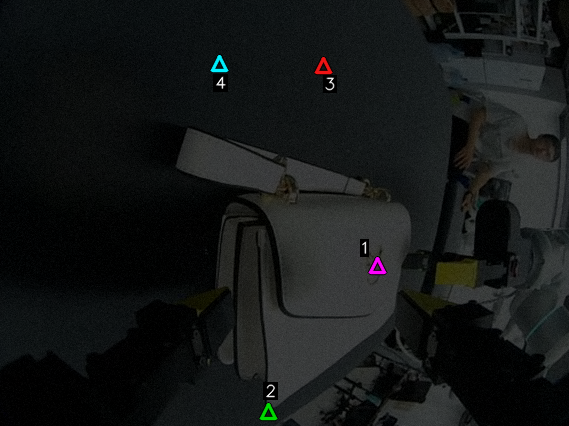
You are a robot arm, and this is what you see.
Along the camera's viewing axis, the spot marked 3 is 174 mm out.
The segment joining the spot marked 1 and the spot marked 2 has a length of 237 mm.
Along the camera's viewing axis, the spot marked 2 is 229 mm out.
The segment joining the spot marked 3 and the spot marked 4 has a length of 97 mm.
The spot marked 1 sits 180 mm from the camera.
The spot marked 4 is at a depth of 118 mm.
